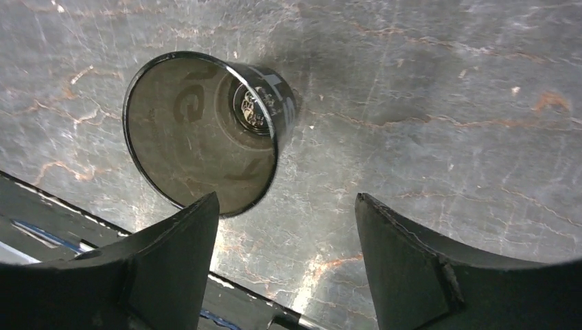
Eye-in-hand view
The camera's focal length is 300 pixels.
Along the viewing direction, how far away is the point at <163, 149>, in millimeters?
178 mm

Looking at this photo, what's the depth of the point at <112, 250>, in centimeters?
7.9 cm

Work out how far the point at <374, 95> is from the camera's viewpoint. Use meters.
0.209 m

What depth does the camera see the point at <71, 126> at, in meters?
0.297 m

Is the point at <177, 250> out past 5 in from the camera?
no

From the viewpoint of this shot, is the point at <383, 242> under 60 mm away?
no

